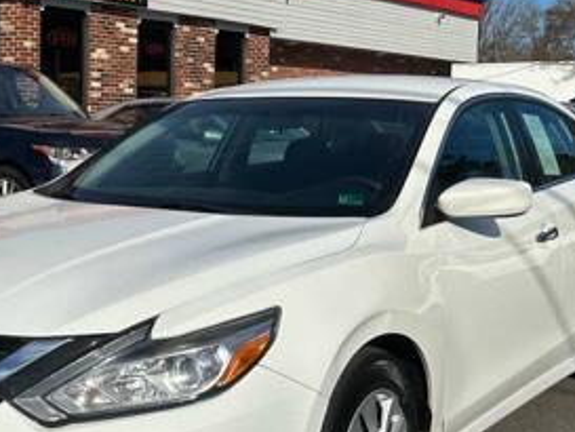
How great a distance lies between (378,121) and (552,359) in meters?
1.35

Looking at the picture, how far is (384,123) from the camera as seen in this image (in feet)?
13.5

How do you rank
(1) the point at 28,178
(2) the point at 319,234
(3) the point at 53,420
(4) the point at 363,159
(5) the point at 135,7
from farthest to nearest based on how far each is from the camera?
(5) the point at 135,7 → (1) the point at 28,178 → (4) the point at 363,159 → (2) the point at 319,234 → (3) the point at 53,420

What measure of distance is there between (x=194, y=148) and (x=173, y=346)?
1.74 metres

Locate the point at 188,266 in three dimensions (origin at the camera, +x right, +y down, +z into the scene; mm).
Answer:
(-283, 144, 2985)

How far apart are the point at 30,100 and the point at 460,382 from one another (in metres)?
7.36

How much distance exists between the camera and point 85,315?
8.99ft

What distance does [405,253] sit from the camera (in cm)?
349

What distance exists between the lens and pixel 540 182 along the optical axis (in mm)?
4858

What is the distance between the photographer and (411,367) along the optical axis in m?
3.47

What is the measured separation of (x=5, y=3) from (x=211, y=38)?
5.03m

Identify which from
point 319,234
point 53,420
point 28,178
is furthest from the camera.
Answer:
point 28,178

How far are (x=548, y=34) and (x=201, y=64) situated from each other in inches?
787

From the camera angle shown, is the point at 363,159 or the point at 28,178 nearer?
the point at 363,159

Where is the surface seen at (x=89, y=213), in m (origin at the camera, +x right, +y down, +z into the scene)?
(-0.71, -0.01, 3.74)

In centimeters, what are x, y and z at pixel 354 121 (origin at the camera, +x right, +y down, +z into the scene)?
(26, -37, 418)

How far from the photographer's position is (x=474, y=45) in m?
31.6

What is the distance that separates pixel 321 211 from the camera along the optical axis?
3623mm

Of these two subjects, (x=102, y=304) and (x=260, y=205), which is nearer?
(x=102, y=304)

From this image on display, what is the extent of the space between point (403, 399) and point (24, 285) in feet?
4.11

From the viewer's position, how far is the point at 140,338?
2713 mm

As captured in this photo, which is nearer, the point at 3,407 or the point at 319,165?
the point at 3,407

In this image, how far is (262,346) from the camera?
9.28 ft
